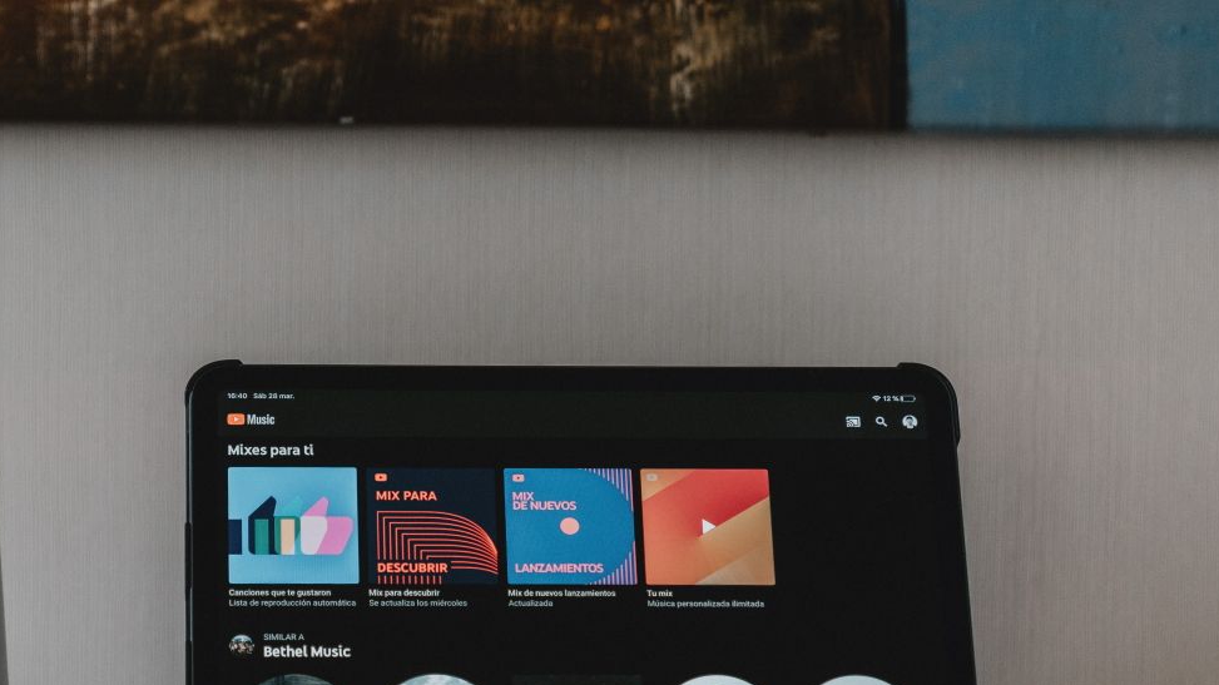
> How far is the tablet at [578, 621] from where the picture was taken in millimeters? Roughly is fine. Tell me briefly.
Approximately 699 mm.
